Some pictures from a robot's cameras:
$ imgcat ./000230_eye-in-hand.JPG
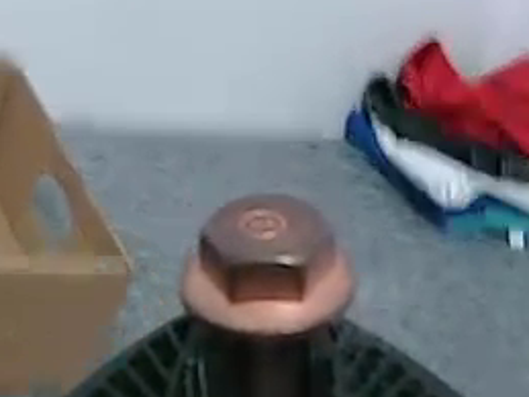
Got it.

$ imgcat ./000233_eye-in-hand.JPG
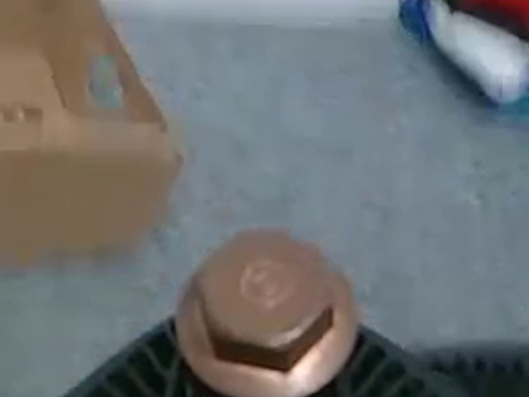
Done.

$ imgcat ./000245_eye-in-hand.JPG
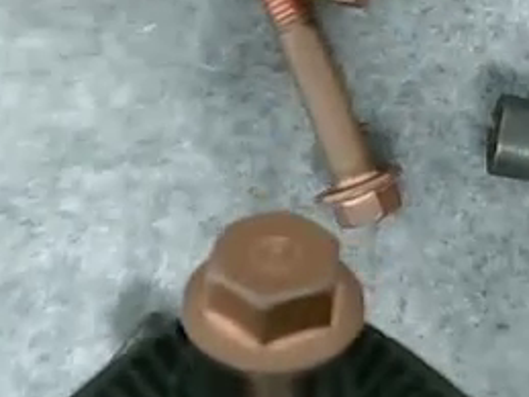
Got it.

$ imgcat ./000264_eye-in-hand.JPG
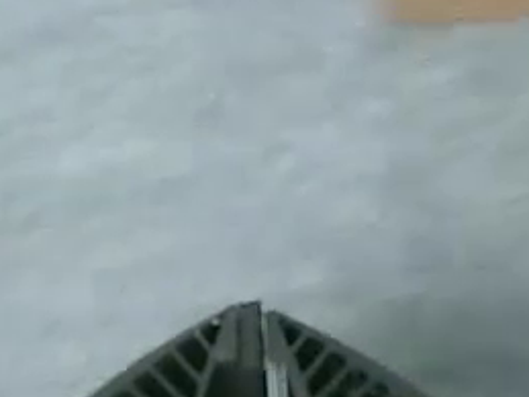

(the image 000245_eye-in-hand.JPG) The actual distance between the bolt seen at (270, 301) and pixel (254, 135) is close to 3.4 in.
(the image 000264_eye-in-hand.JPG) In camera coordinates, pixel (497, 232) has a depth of 8.1 in.
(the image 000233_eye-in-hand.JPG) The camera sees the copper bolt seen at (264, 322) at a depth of 4.4 in.
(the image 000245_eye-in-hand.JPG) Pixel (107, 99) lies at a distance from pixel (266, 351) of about 3.7 in.
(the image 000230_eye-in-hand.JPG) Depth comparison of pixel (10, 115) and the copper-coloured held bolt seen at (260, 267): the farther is pixel (10, 115).
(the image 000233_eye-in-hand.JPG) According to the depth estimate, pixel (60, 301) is 13.4 in from the camera.
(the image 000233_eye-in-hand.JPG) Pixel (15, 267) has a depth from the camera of 13.4 in.
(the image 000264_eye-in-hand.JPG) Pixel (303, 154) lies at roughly 8.3 in from the camera.
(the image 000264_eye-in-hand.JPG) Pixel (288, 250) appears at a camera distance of 7.9 in.
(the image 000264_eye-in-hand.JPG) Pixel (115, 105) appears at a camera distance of 8.4 in.
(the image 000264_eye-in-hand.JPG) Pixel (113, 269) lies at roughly 7.9 in from the camera.
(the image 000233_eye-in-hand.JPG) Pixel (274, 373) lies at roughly 4.5 in from the camera.
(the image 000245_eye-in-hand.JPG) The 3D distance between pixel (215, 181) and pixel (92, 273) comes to 1.4 in.
